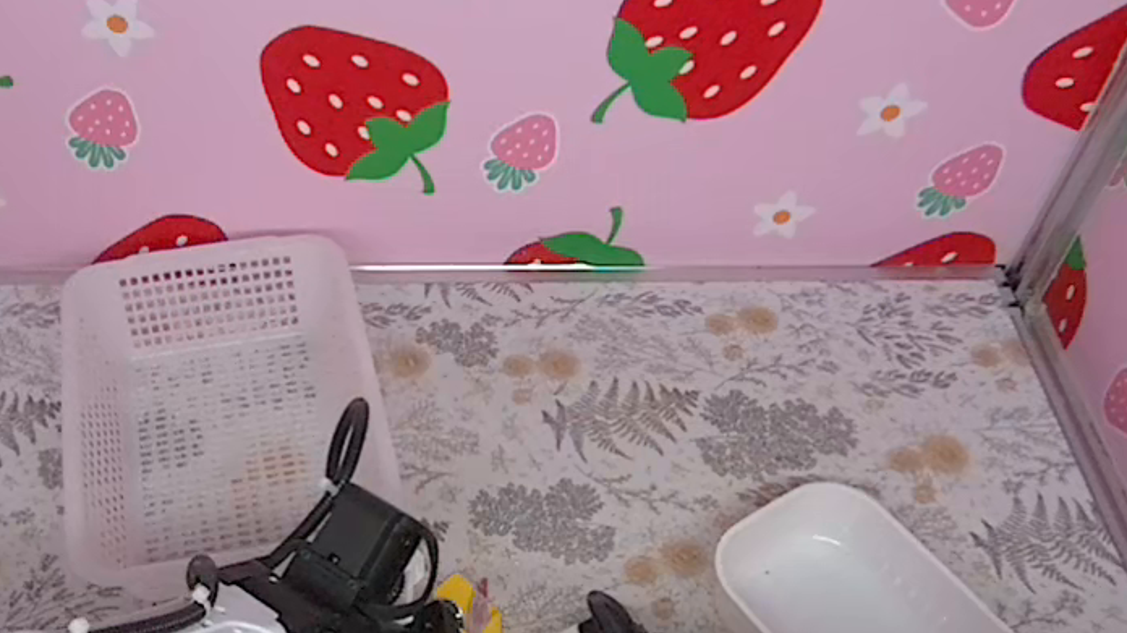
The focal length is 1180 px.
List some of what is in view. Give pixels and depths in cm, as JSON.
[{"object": "white rectangular plastic tray", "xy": [812, 582], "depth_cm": 100.7}]
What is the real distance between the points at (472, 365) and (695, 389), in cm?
21.9
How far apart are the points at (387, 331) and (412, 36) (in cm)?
29.4
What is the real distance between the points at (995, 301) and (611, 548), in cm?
53.0
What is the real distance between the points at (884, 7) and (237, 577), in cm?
77.9
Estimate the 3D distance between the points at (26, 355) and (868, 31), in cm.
85.6
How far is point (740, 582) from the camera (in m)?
0.966
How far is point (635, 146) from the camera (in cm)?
116.4
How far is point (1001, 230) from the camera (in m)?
1.247
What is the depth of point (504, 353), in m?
1.178
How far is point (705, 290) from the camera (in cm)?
123.1
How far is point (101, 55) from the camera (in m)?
1.077
